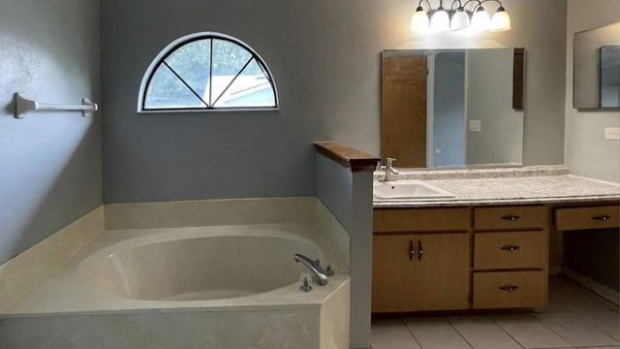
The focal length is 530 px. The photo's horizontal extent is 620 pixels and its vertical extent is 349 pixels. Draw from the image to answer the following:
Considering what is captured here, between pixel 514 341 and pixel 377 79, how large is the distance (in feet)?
6.20

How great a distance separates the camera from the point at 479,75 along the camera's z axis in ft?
12.5

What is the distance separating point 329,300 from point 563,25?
277cm

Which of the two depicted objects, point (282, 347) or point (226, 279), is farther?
point (226, 279)

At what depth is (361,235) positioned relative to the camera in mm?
2703

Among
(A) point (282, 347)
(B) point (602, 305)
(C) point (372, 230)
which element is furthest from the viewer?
(B) point (602, 305)

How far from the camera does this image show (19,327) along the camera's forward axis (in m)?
2.18

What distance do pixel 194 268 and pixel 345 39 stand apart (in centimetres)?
185

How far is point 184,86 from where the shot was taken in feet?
12.3

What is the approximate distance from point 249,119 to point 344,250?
1.30m

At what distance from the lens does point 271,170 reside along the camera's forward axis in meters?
3.74

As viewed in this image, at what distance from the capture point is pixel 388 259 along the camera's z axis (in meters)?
3.11

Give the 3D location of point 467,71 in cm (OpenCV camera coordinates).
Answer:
(112, -73, 379)

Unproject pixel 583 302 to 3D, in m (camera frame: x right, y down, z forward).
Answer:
(1.79, 0.84, 3.50)

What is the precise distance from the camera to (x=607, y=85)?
3.43 meters

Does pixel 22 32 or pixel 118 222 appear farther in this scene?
pixel 118 222

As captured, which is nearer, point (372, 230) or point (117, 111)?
point (372, 230)

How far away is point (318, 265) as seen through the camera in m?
2.63

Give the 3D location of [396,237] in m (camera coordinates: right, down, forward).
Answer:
(0.50, 0.36, 3.11)

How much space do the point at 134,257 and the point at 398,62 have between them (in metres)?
2.17

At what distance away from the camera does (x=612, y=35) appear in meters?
3.37

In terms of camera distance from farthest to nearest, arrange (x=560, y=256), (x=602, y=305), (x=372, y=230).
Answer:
1. (x=560, y=256)
2. (x=602, y=305)
3. (x=372, y=230)

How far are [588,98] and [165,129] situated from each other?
2880 millimetres
